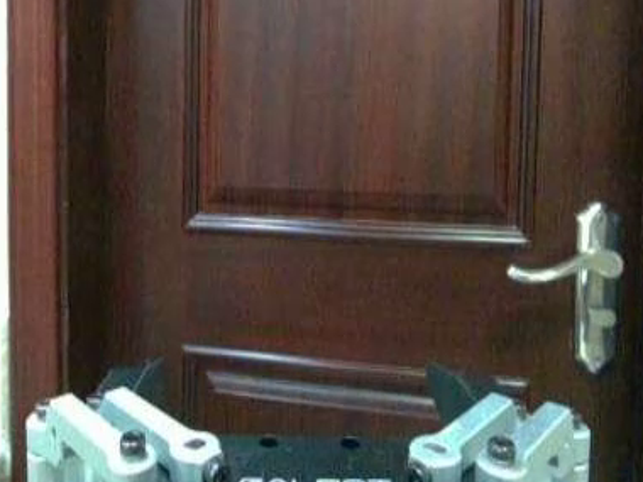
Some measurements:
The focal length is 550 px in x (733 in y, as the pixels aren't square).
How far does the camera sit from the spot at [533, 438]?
approx. 143 mm
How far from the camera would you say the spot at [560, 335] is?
approx. 657 mm
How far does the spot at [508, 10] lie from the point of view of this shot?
approx. 635 mm
